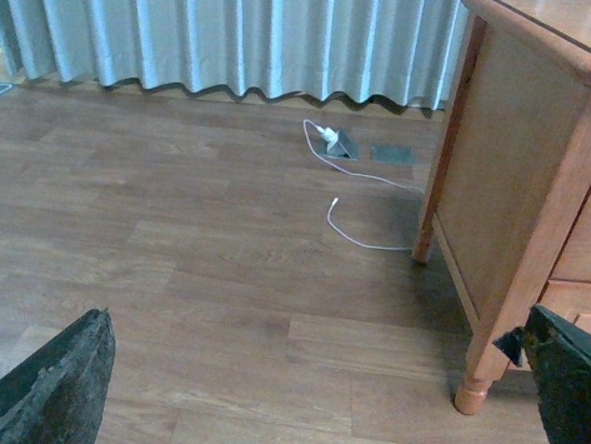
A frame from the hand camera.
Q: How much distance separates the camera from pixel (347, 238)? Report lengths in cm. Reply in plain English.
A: Estimated at 111.5cm.
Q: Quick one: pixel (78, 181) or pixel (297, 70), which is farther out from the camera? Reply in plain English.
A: Pixel (297, 70) sits farther back.
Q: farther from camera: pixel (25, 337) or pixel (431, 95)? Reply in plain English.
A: That's pixel (431, 95).
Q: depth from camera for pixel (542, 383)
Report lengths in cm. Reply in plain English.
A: Estimated at 9.5cm.
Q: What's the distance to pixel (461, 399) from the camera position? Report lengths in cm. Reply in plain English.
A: 72.9cm from the camera.
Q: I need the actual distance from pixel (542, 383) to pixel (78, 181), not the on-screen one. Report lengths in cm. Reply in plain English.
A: Just about 129.1cm.
